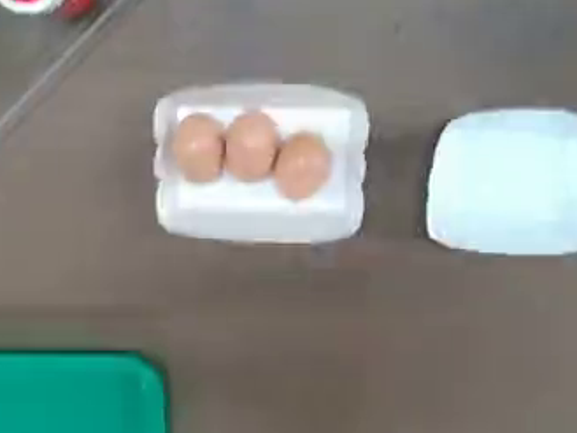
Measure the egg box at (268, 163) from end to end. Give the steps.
True size ≈ 17.3 cm
Endpoints: (155, 163), (365, 163)
Size in the image = 365 − 155 = 210 px
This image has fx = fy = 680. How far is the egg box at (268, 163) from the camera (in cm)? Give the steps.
Depth = focal length × true size ÷ size in the image = 680 × 17.3 ÷ 210 = 56.0 cm
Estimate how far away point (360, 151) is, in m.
0.55
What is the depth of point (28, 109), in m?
0.57
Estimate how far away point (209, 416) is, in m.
0.67
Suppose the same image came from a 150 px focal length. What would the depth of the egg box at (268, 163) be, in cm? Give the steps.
Depth = focal length × true size ÷ size in the image = 150 × 17.3 ÷ 210 = 12.4 cm
